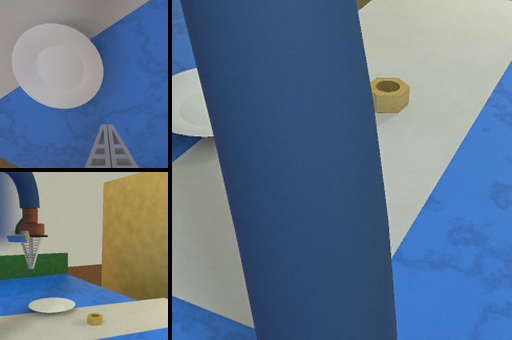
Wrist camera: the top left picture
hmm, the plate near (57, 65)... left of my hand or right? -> left
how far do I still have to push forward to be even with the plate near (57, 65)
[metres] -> 0.122
